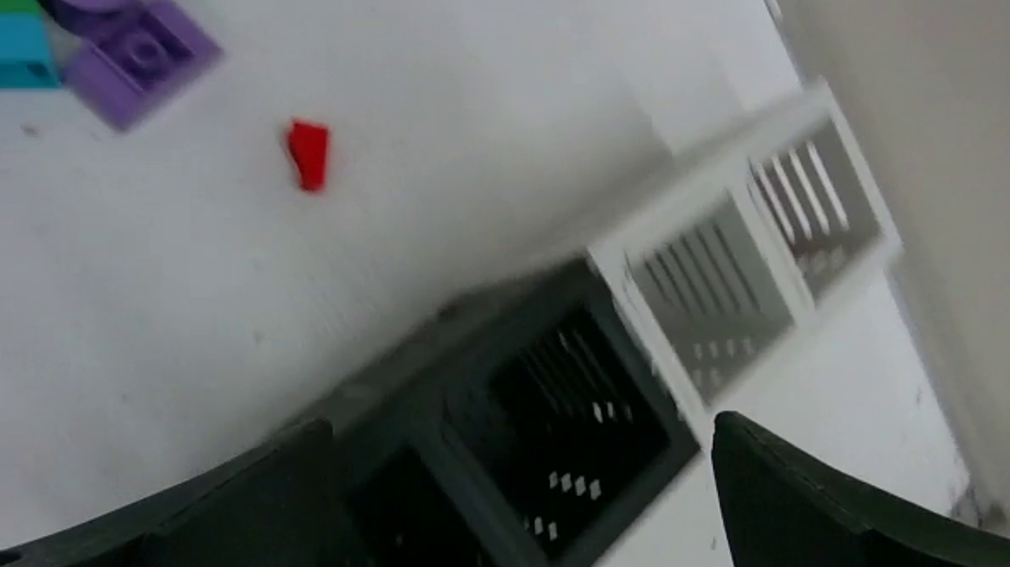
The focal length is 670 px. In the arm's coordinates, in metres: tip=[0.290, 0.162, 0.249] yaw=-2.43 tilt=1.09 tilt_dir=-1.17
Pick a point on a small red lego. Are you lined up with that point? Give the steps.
Small red lego: pixel (308, 140)
Where the gripper would land if it went straight down: (394, 432)
Gap right in the picture: about -0.014 m
Gap up in the picture: about 0.147 m
Picture right, in the arm's axes = (cos(yaw), sin(yaw)) = (cos(-2.43), sin(-2.43)) = (-0.757, -0.653)
Picture up, in the arm's axes = (-sin(yaw), cos(yaw)) = (0.653, -0.757)
Move = gap right * picture right + gap up * picture up = -0.014 * (-0.757, -0.653) + 0.147 * (0.653, -0.757) = (0.107, -0.102) m
Goal = tip + move = (0.290, 0.162) + (0.107, -0.102) = (0.397, 0.060) m
Distance to move = sqrt(0.107^2 + (-0.102)^2) = 0.148 m
Lined up (within 0.02 m)? 0.148 >= 0.02, so no
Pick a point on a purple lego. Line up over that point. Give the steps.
Purple lego: pixel (141, 58)
Where the gripper would land if it went straight down: (394, 432)
Gap right in the picture: about -0.090 m
Gap up in the picture: about 0.168 m
Picture right, in the arm's axes = (cos(yaw), sin(yaw)) = (cos(-2.43), sin(-2.43)) = (-0.757, -0.653)
Picture up, in the arm's axes = (-sin(yaw), cos(yaw)) = (0.653, -0.757)
Move = gap right * picture right + gap up * picture up = -0.090 * (-0.757, -0.653) + 0.168 * (0.653, -0.757) = (0.178, -0.068) m
Goal = tip + move = (0.290, 0.162) + (0.178, -0.068) = (0.468, 0.094) m
Distance to move = sqrt(0.178^2 + (-0.068)^2) = 0.191 m
Already lined up (within 0.02 m)? 0.191 >= 0.02, so no
